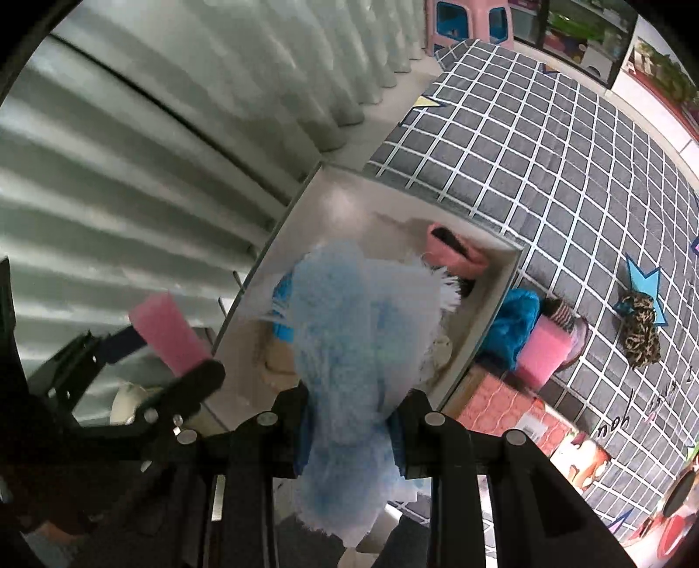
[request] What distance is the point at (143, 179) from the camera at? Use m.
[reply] 0.434 m
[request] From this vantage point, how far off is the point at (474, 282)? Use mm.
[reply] 248 mm
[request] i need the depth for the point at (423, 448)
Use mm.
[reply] 70 mm
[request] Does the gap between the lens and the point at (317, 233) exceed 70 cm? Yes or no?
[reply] no
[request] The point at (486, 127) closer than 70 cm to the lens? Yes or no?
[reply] yes
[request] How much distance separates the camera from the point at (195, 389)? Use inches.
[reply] 4.5 in
